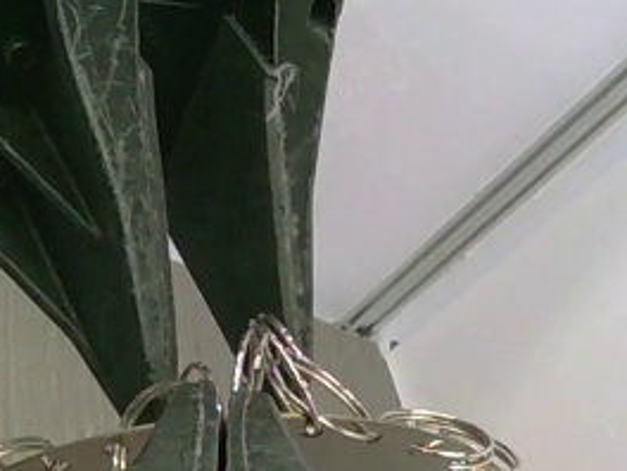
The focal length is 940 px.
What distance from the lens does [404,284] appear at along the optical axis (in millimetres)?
1095

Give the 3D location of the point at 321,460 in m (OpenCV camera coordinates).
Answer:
(0.001, 0.039, 0.161)

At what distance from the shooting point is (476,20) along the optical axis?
2.916ft

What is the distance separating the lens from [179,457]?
0.108 m

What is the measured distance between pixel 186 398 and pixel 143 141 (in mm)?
55

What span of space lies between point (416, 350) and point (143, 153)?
3.052 ft

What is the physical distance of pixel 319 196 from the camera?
0.996 metres

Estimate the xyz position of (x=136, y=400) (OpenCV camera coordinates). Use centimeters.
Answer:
(-3.2, 3.0, 16.6)

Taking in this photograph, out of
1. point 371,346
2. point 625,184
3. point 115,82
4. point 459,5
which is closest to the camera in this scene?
point 115,82

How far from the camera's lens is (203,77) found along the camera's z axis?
0.204 meters

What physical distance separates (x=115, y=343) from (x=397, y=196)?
33.85 inches

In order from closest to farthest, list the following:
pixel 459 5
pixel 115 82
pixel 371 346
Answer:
pixel 115 82 < pixel 459 5 < pixel 371 346

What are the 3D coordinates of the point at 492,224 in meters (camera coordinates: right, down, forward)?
(0.195, -0.010, 1.047)

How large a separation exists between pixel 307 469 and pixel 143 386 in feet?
0.222

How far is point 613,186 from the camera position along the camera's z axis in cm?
95.6

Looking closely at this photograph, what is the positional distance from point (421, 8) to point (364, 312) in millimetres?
394

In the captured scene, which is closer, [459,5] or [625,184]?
[459,5]

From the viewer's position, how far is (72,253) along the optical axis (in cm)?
18.3

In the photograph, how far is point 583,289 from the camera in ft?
3.077

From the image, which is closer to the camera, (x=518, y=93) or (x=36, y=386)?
(x=36, y=386)

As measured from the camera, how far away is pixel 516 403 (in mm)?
946

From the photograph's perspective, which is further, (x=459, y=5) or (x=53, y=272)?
(x=459, y=5)

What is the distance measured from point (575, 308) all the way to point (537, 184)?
0.149 meters
